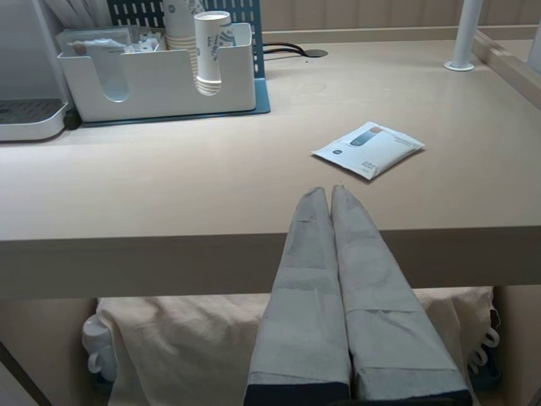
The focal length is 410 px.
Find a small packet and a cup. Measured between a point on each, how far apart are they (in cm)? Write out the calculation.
Small packet: at (376, 145), depth ≈ 55.7 cm
Cup: at (212, 22), depth ≈ 58.9 cm
Gap in the image plane ≈ 29.3 cm
Depth gap = 58.9 - 55.7 = 3.2 cm
Distance = √(gap in the image plane² + depth gap²) = √(29.3² + 3.2²) = 29.5 cm
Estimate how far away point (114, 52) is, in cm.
59.5
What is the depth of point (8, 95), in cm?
66.3
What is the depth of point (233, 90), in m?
0.640
